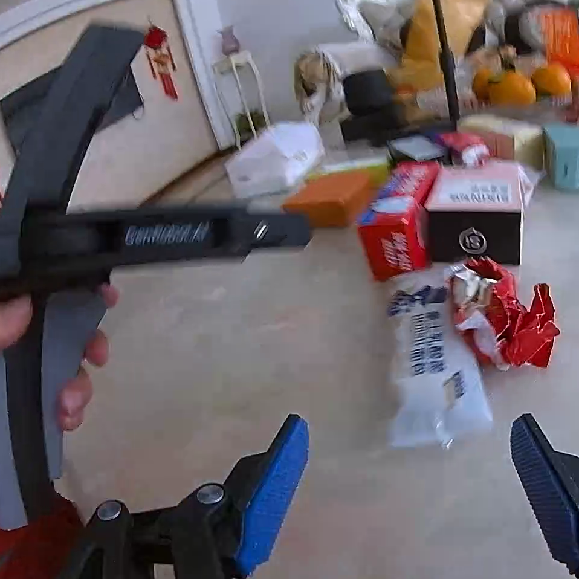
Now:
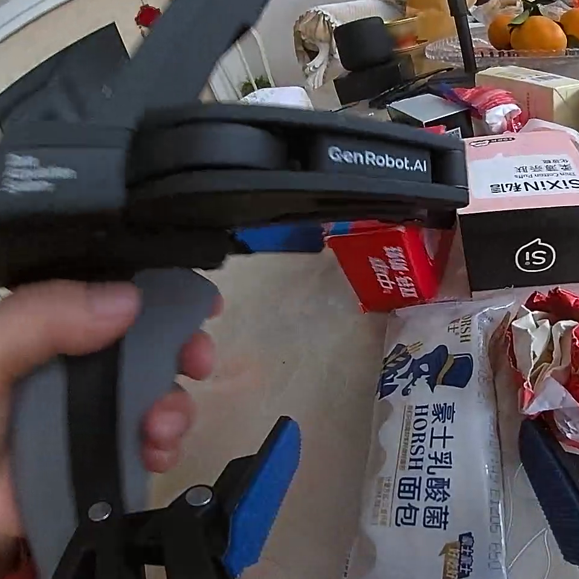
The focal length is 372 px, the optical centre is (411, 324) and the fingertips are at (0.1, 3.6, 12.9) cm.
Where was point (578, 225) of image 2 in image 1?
[499, 223]
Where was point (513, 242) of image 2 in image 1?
[457, 230]
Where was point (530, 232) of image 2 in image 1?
[468, 224]
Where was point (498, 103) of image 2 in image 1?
[472, 145]
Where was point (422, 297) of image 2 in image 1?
[413, 269]
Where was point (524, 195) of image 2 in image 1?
[470, 203]
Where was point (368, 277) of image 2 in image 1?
[379, 254]
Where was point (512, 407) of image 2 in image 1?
[452, 324]
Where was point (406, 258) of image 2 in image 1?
[406, 241]
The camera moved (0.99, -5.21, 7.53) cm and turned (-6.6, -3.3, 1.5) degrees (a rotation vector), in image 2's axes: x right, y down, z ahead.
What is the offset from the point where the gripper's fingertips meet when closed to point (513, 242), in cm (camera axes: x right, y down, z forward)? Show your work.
In image 1: (457, 230)
Lens distortion: small
Corrected for the turn = (457, 230) rotated by (6.6, 3.3, -1.5) degrees = (478, 180)
Shift in y = 180 − 242 = -62 px
Pixels from centre = 180 − 324 = -144 px
Depth = (focal length × move down − pixels from centre × move ahead) / shift = (372 × (-5.21) − (-144) × 7.53) / (-62) = (-1938.12 − (-1084.32)) / (-62) = -853.8 / (-62) = 13.8 cm
Right of the camera ≈ 4.0 cm
Down from the camera ≈ -3.2 cm
Offset = (right, down, depth) − fingertips = (4.0, -3.2, 13.8) − (0.1, 3.6, 12.9) = (3.9, -6.8, 0.9) cm
Between the fingers? no
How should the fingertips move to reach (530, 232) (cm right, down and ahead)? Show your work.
In image 1: (468, 224)
Lens distortion: small
Corrected for the turn = (468, 224) rotated by (6.6, 3.3, -1.5) degrees = (490, 173)
Shift in y = 173 − 232 = -59 px
Pixels from centre = 173 − 324 = -151 px
Depth = (focal length × move down − pixels from centre × move ahead) / shift = (372 × (-5.21) − (-151) × 7.53) / (-59) = (-1938.12 − (-1137.03)) / (-59) = -801.09 / (-59) = 13.6 cm
Right of the camera ≈ 4.6 cm
Down from the camera ≈ -3.6 cm
Offset = (right, down, depth) − fingertips = (4.6, -3.6, 13.6) − (0.1, 3.6, 12.9) = (4.5, -7.2, 0.7) cm
Between the fingers? no
